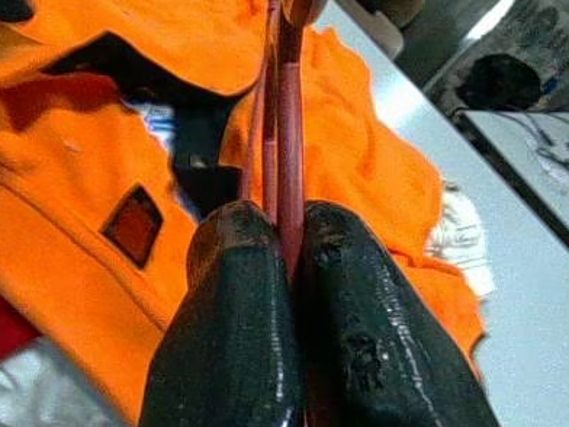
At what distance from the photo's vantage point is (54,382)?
0.257 meters

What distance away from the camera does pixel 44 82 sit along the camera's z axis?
0.908 feet

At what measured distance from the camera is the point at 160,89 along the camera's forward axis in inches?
12.56

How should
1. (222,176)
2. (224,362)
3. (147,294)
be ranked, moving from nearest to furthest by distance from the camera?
(224,362), (147,294), (222,176)

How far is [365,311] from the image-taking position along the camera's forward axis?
6.7 cm

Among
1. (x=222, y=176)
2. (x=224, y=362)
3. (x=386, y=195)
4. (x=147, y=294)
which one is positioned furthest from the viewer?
(x=386, y=195)

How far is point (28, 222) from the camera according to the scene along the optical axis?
0.254 metres

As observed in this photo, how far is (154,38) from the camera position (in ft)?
1.110

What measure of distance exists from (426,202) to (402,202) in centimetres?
4.3

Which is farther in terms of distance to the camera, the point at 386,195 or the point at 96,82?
the point at 386,195

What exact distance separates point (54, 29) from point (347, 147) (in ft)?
0.659

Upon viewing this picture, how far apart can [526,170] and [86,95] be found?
2.764ft

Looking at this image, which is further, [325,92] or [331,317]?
[325,92]

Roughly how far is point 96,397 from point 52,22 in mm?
193

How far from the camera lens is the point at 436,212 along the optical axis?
0.454 metres

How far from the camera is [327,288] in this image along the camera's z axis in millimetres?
72

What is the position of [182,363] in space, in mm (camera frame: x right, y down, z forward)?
(-11, 16, 64)

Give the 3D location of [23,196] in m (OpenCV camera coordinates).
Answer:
(-0.119, -0.007, 0.257)

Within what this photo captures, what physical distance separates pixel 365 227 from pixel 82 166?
214 mm

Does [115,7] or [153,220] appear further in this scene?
[115,7]

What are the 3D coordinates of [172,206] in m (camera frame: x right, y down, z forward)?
(-0.054, -0.003, 0.278)

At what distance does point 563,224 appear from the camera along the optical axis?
36.30 inches
